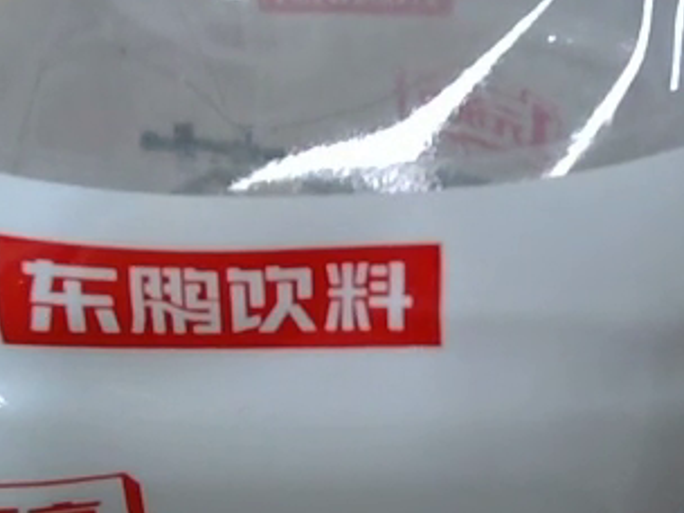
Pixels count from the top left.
From where the picture was taken, the spot at pixel (592, 482) is about 2 in away.
Seen from the camera, the spot at pixel (12, 336) lies at a depth of 2 in.
distance from the spot at pixel (118, 343) to the spot at pixel (473, 480) is roughly 1 in
The spot at pixel (165, 421) is at a depth of 2 in.
